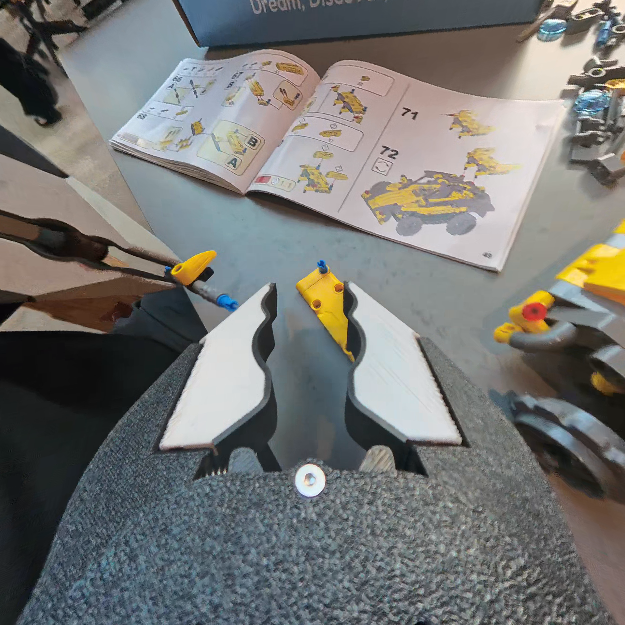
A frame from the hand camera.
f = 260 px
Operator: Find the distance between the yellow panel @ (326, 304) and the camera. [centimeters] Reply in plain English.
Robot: The distance from the camera to the yellow panel @ (326, 304) is 15.3 centimeters.
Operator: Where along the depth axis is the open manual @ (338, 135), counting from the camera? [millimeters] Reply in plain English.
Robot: From the viewpoint of this photo, the open manual @ (338, 135) is 188 millimeters away.
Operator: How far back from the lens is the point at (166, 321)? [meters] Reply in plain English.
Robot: The distance from the camera to the point at (166, 321) is 0.294 meters.
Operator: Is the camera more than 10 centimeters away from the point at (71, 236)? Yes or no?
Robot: yes
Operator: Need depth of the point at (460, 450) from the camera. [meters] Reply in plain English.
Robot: The z-distance from the camera to the point at (460, 450) is 0.061 meters.
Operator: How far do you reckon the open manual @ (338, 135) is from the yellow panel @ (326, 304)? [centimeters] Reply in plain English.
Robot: The segment joining the open manual @ (338, 135) and the yellow panel @ (326, 304) has a length of 12.7 centimeters.
